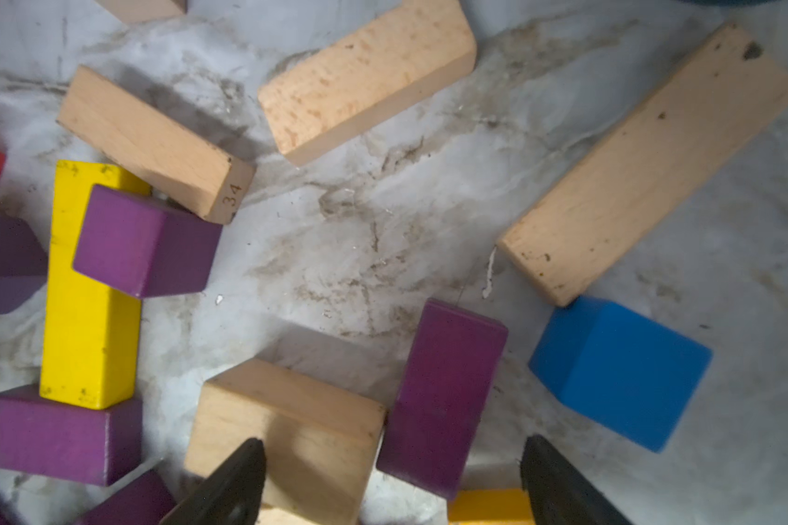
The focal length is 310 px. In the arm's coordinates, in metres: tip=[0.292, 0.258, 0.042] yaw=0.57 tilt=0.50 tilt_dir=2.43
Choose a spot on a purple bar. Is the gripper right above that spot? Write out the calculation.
Purple bar: pixel (443, 395)
Going straight down, the gripper lands at: (402, 435)
Offset right in the picture ≈ 0.014 m
Offset up in the picture ≈ 0.014 m
Picture right, in the arm's axes = (cos(yaw), sin(yaw)) = (cos(0.57), sin(0.57)) = (0.842, 0.540)
Picture up, in the arm's axes = (-sin(yaw), cos(yaw)) = (-0.540, 0.842)
Move = offset right × picture right + offset up × picture up = 0.014 × (0.842, 0.540) + 0.014 × (-0.540, 0.842) = (0.004, 0.019) m
New position = tip + move = (0.292, 0.258) + (0.004, 0.019) = (0.296, 0.277) m
Distance to move = √(0.004² + 0.019²) = 0.019 m
Lined up (within 0.02 m)? 0.019 < 0.02, so yes
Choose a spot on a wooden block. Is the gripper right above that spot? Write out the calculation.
Wooden block: pixel (289, 433)
Going straight down, the gripper lands at: (402, 435)
Offset right in the picture ≈ -0.034 m
Offset up in the picture ≈ 0.005 m
Picture right, in the arm's axes = (cos(yaw), sin(yaw)) = (cos(0.57), sin(0.57)) = (0.842, 0.540)
Picture up, in the arm's axes = (-sin(yaw), cos(yaw)) = (-0.540, 0.842)
Move = offset right × picture right + offset up × picture up = -0.034 × (0.842, 0.540) + 0.005 × (-0.540, 0.842) = (-0.031, -0.014) m
New position = tip + move = (0.292, 0.258) + (-0.031, -0.014) = (0.261, 0.244) m
Distance to move = √((-0.031)² + (-0.014)²) = 0.034 m
Lined up (within 0.02 m)? 0.034 ≥ 0.02, so no
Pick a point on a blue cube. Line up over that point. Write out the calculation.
Blue cube: pixel (621, 371)
Going straight down, the gripper lands at: (402, 435)
Offset right in the picture ≈ 0.061 m
Offset up in the picture ≈ 0.028 m
Picture right, in the arm's axes = (cos(yaw), sin(yaw)) = (cos(0.57), sin(0.57)) = (0.842, 0.540)
Picture up, in the arm's axes = (-sin(yaw), cos(yaw)) = (-0.540, 0.842)
Move = offset right × picture right + offset up × picture up = 0.061 × (0.842, 0.540) + 0.028 × (-0.540, 0.842) = (0.036, 0.057) m
New position = tip + move = (0.292, 0.258) + (0.036, 0.057) = (0.328, 0.315) m
Distance to move = √(0.036² + 0.057²) = 0.067 m
Already lined up (within 0.02 m)? 0.067 ≥ 0.02, so no
